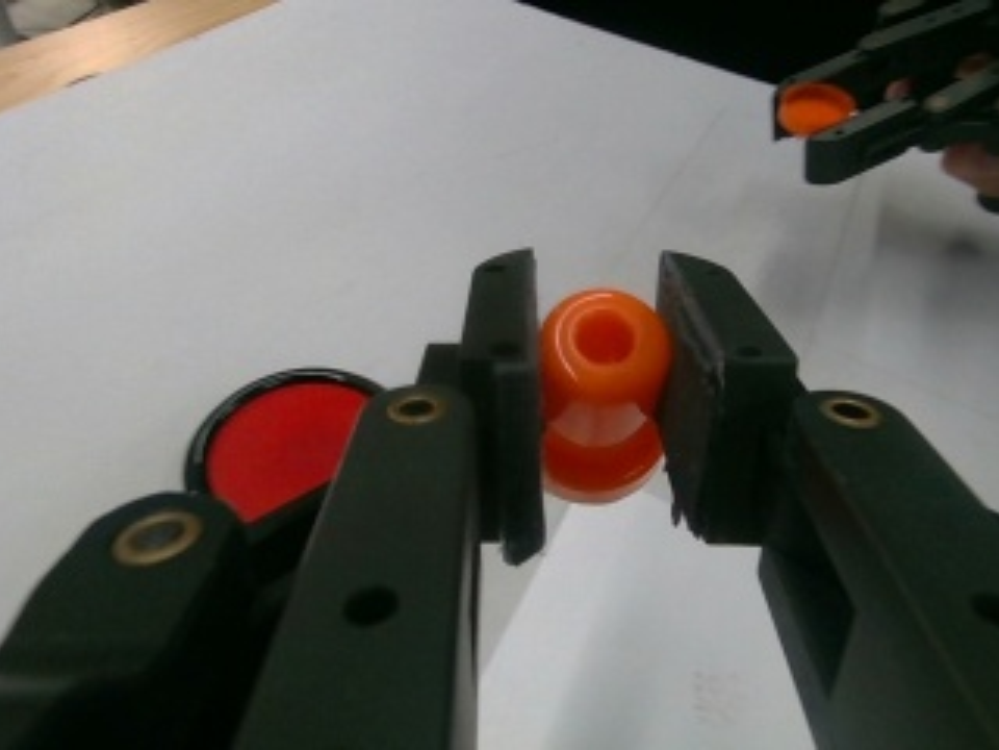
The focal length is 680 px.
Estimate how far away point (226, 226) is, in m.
0.290
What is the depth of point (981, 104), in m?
0.242
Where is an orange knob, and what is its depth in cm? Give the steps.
Position in the image: (600, 332)
Endpoints: (605, 292), (605, 501)
Size in pixels = 501 - 292 = 209 px
Real size ≈ 3.1 cm
Depth = focal length * real size / size in pixels = 680 * 3.1 / 209 = 10.1 cm
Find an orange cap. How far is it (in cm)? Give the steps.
Position in the image: (819, 104)
Endpoints: (778, 109), (853, 109)
Size in pixels = 853 - 778 = 75 px
Real size ≈ 2.8 cm
Depth = focal length * real size / size in pixels = 680 * 2.8 / 75 = 25.4 cm
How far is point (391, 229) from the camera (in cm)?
30.4
